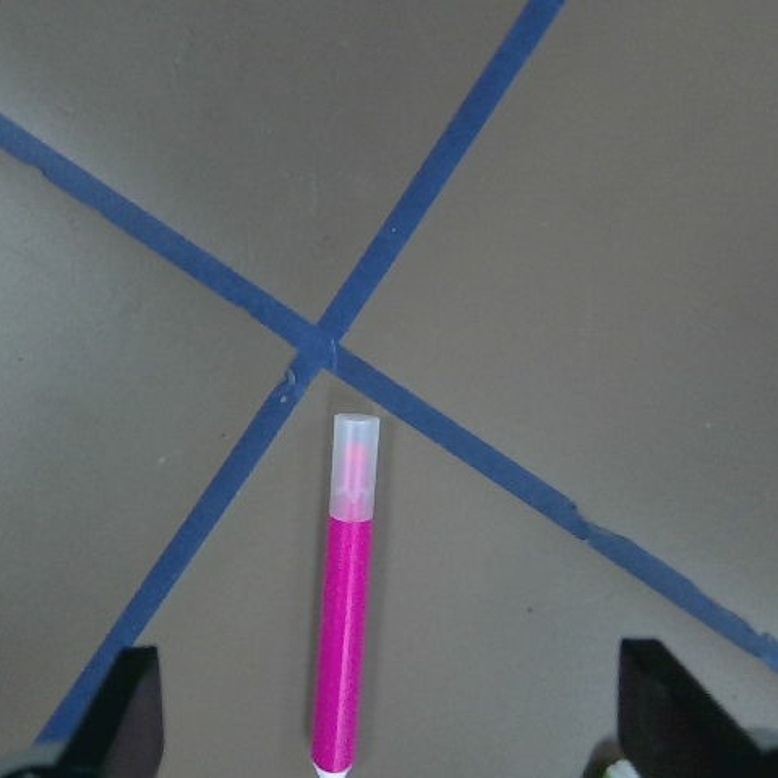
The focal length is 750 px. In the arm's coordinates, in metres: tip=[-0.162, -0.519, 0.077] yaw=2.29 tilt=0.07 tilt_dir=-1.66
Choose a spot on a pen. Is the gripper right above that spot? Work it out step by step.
Pen: at (355, 433)
Spot straight below the gripper: (377, 540)
Gap right in the picture ≈ -0.006 m
Gap up in the picture ≈ 0.037 m
Picture right, in the arm's axes = (cos(yaw), sin(yaw)) = (cos(2.29), sin(2.29)) = (-0.659, 0.752)
Picture up, in the arm's axes = (-sin(yaw), cos(yaw)) = (-0.752, -0.659)
Move = gap right * picture right + gap up * picture up = -0.006 * (-0.659, 0.752) + 0.037 * (-0.752, -0.659) = (-0.024, -0.029) m
Goal = tip + move = (-0.162, -0.519) + (-0.024, -0.029) = (-0.186, -0.548) m
Distance to move = sqrt((-0.024)^2 + (-0.029)^2) = 0.038 m
Lined up (within 0.02 m)? 0.038 >= 0.02, so no
